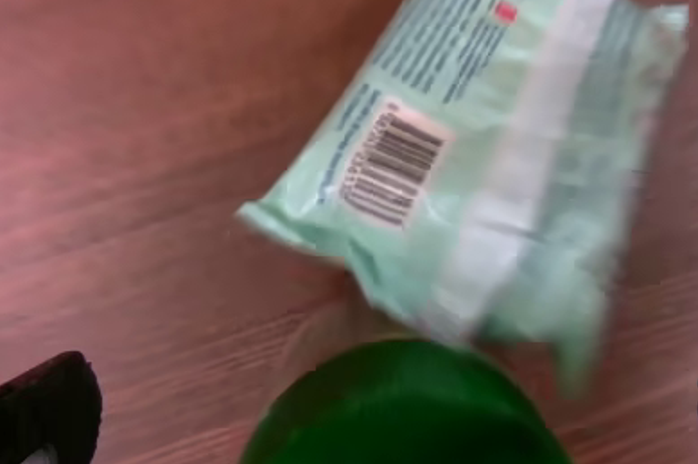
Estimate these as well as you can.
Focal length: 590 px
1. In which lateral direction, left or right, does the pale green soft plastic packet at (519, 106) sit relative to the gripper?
Right
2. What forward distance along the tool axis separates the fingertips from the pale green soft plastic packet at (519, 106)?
Approx. 7.3 centimeters
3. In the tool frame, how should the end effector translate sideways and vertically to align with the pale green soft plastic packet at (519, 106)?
Right by 3.1 centimeters, then up by 2.3 centimeters
